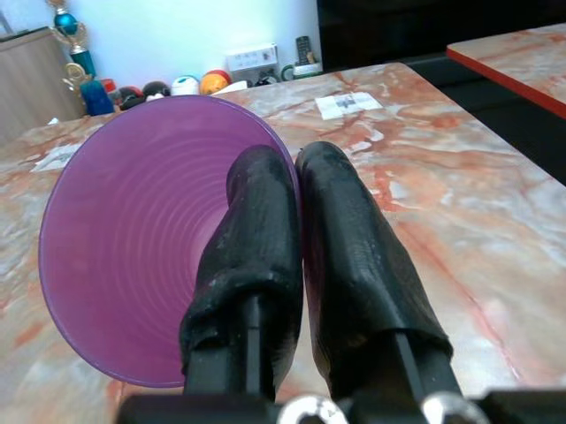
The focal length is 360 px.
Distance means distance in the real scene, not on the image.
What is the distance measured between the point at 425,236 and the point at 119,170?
298 millimetres

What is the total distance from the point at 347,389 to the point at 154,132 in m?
0.090

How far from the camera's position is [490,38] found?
80.7 cm

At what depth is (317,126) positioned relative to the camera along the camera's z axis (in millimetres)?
593

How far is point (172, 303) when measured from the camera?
0.126 metres

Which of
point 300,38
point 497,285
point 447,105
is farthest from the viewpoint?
point 300,38

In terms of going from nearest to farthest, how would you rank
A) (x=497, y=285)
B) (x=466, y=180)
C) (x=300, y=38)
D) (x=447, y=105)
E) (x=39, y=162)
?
(x=497, y=285)
(x=466, y=180)
(x=447, y=105)
(x=39, y=162)
(x=300, y=38)

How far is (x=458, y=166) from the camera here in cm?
43.1

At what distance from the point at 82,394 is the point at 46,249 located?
0.229 metres

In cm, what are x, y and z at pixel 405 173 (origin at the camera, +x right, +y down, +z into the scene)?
(15.0, -4.3, 43.6)

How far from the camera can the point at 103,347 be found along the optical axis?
0.294 feet

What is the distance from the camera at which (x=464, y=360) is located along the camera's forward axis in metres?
0.237

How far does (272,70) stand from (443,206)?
3.492ft

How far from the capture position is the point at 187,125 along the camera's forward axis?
0.374 ft

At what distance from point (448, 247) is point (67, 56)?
4.661ft

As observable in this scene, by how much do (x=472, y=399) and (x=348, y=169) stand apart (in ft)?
0.162

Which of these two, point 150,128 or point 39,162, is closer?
point 150,128

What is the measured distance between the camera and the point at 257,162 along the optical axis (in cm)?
8.0

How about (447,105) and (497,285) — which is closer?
(497,285)

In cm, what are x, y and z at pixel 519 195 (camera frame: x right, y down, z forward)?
(24.6, -1.4, 37.0)

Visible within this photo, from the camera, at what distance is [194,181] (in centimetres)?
13.4

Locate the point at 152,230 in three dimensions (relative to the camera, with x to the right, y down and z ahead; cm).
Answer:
(-4.7, 0.8, 13.0)

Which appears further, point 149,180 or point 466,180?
point 466,180
